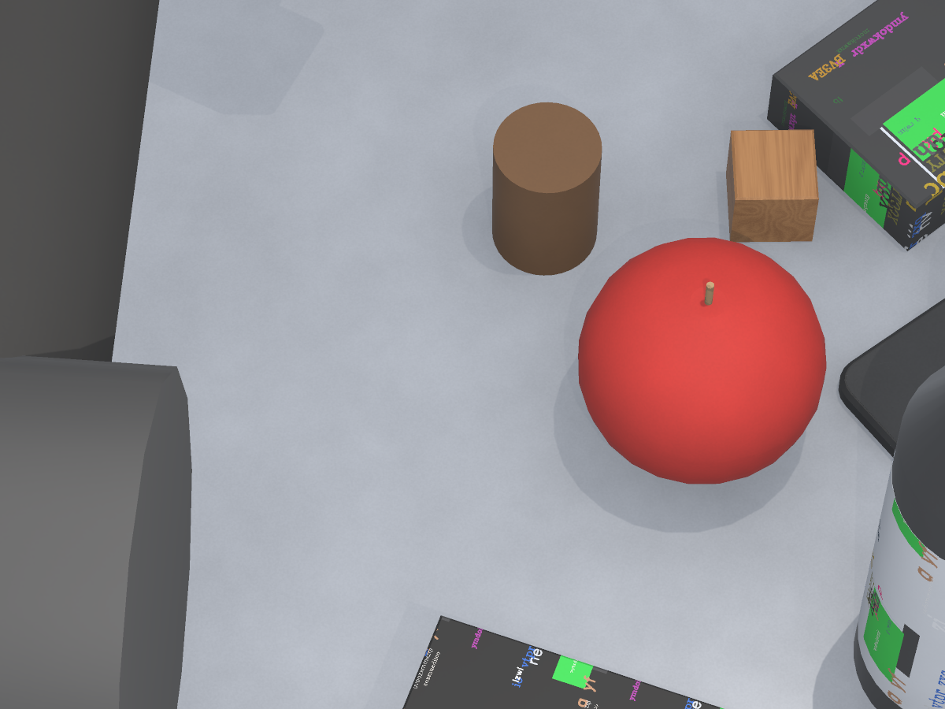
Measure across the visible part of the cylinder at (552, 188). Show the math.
Physical size ≈ 3.6 cm
Opposite edges: (492, 187), (598, 190)
Size in pixels = √((598 − 492)² + (190 − 187)²) = 106 px
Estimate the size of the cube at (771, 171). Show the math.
Physical size ≈ 3.8 cm
Opposite edges: (771, 130), (773, 241)
Size in pixels = √((773 − 771)² + (241 − 130)²) = 111 px
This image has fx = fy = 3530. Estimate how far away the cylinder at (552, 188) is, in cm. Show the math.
Distance from the camera = focal length × physical size / size in pixels = 3530 × 3.6 / 106 = 119.9 cm
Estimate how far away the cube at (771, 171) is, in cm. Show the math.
Distance from the camera = focal length × physical size / size in pixels = 3530 × 3.8 / 111 = 120.8 cm
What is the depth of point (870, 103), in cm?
121.2
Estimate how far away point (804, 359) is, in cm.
112.5
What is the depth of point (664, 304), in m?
1.12
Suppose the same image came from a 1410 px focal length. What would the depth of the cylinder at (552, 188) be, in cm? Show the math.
Distance from the camera = focal length × physical size / size in pixels = 1410 × 3.6 / 106 = 47.9 cm
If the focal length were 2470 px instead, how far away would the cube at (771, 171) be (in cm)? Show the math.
Distance from the camera = focal length × physical size / size in pixels = 2470 × 3.8 / 111 = 84.6 cm
